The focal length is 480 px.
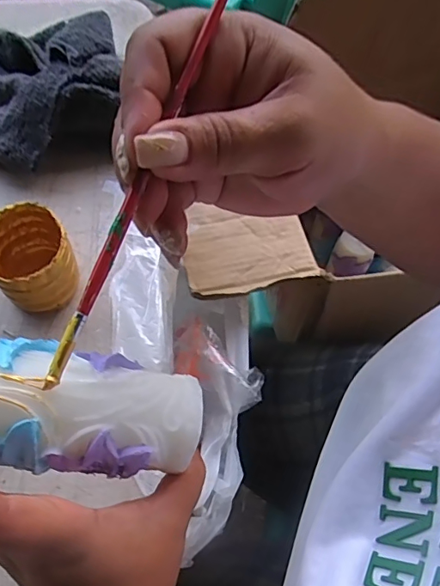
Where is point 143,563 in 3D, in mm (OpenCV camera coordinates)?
(-32, 114, 182)

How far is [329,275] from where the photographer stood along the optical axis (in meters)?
0.50

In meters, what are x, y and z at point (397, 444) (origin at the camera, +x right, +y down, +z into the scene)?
(0.082, 0.072, 0.221)

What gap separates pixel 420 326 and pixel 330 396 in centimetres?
22.0

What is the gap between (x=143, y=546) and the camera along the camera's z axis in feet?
0.61

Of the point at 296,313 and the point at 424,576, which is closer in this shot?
the point at 424,576

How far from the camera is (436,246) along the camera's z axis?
0.994 ft

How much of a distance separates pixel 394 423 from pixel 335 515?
52mm

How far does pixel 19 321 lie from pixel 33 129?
0.15 m

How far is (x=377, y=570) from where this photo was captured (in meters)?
0.20

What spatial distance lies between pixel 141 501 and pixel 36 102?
0.32 m

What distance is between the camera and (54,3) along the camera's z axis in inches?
20.35

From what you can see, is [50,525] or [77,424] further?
[77,424]

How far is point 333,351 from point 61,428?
14.94 inches

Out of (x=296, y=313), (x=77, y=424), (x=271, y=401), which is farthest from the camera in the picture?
(x=296, y=313)

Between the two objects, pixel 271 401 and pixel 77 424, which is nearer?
pixel 77 424

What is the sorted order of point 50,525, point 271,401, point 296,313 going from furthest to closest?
point 296,313, point 271,401, point 50,525

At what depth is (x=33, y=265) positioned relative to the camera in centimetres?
36.9

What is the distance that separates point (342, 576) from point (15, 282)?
253 mm

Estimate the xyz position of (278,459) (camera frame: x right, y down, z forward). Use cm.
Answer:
(6.0, 17.5, 48.2)

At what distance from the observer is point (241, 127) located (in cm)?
19.2

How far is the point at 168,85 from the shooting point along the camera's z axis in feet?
0.63

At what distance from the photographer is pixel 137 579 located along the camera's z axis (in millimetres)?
179
